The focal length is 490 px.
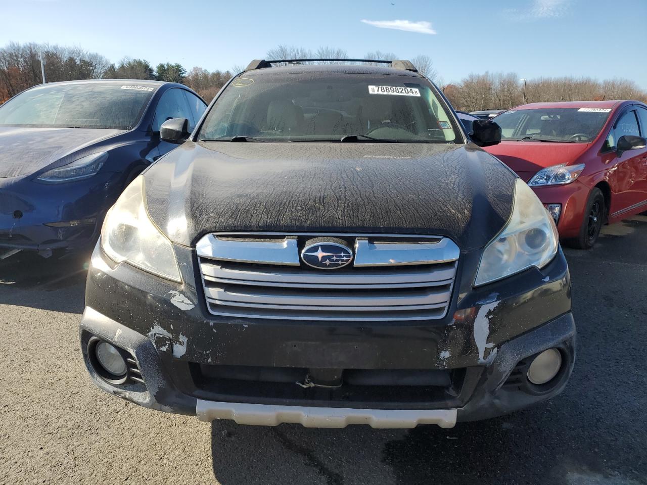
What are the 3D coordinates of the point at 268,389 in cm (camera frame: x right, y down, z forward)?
(-19, 51, 171)

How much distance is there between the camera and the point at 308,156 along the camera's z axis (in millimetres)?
2377

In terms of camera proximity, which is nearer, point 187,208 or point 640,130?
point 187,208

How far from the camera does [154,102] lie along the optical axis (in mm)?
4992

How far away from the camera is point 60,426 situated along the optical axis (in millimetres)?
2197

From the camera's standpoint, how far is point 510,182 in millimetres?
2135

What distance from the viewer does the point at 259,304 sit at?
1.63 metres

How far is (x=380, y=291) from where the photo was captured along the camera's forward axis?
1.63 meters

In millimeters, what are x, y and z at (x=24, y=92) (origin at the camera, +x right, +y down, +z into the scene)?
(-3316, -1660, 5445)

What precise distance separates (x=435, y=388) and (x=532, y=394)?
381mm

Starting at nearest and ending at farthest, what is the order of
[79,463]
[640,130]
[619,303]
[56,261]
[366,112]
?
[79,463]
[366,112]
[619,303]
[56,261]
[640,130]

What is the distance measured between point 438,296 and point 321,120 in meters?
1.68

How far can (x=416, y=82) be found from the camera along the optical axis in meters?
3.39

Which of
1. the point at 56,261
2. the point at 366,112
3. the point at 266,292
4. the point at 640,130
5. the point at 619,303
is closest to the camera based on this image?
the point at 266,292

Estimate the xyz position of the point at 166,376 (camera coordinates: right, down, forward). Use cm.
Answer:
(-54, 47, 170)

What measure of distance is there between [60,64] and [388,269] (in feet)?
229

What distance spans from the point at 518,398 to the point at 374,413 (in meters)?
0.55

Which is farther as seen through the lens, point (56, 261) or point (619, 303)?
point (56, 261)

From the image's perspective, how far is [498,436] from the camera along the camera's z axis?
84.9 inches

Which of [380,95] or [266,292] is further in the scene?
[380,95]

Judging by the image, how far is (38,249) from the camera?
3.62 m

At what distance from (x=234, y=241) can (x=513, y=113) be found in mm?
6316

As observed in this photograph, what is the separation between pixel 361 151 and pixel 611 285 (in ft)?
9.41
